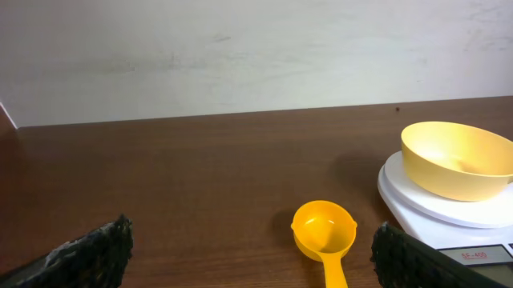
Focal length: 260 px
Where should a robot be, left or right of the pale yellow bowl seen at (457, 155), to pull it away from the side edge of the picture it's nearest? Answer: Left.
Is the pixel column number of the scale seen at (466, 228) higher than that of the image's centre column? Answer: Yes.
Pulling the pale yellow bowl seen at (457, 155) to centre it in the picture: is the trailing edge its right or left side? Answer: Right.
